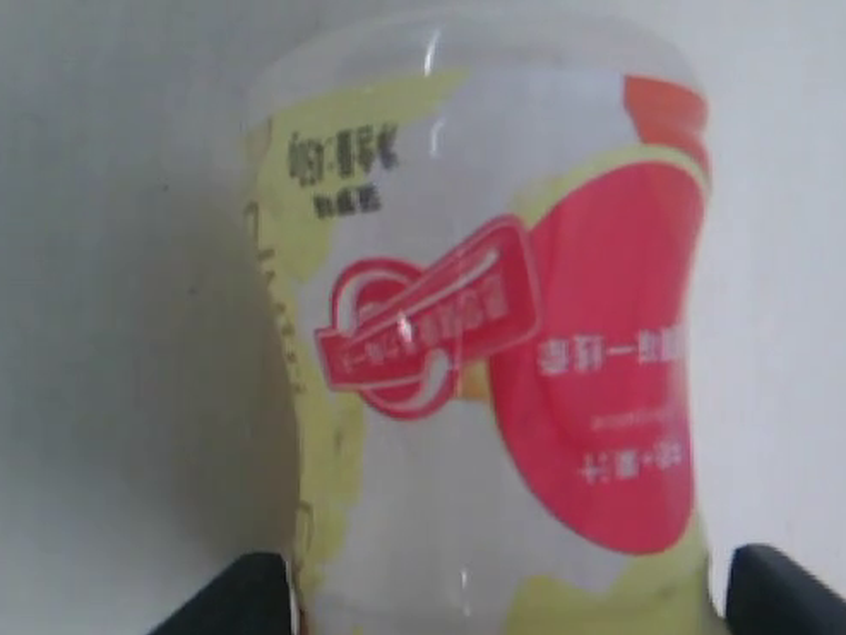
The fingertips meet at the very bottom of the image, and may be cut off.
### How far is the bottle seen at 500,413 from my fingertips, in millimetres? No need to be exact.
39 mm

